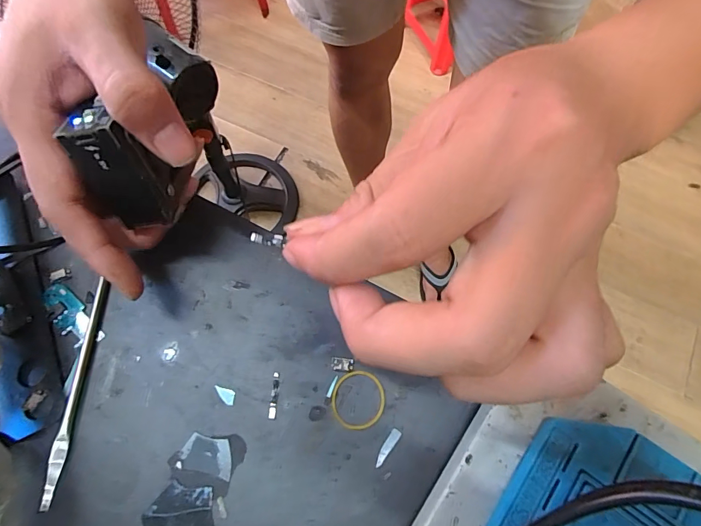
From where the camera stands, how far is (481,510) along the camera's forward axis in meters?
0.170

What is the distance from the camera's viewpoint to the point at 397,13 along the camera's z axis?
1.967ft

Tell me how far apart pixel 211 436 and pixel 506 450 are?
14.2 cm

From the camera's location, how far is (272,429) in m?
0.203

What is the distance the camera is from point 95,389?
210 mm

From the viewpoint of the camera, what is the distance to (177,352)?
8.61 inches

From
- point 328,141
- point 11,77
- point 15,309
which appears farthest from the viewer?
point 328,141

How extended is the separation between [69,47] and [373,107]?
667 millimetres

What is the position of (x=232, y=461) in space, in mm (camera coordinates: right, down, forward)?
(-58, 98, 198)

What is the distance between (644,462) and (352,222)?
6.31 inches

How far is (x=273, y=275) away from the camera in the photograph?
23.8 centimetres

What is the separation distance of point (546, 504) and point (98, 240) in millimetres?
227

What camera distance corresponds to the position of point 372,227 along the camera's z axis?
0.113 metres

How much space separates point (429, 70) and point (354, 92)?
64.3 cm

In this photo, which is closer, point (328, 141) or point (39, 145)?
point (39, 145)

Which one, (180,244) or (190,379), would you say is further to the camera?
(180,244)

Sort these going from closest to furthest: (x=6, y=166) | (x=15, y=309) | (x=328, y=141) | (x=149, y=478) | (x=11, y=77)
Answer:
1. (x=11, y=77)
2. (x=149, y=478)
3. (x=15, y=309)
4. (x=6, y=166)
5. (x=328, y=141)

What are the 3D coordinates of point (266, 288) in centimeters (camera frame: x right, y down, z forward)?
(-5.0, 1.5, 23.5)

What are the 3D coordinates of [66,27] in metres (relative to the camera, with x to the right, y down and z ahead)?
(-0.116, -0.096, 0.163)

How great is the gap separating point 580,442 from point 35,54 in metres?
0.284

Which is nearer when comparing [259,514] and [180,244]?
[259,514]

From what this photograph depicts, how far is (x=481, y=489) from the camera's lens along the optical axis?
173 mm

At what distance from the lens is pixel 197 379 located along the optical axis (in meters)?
0.213
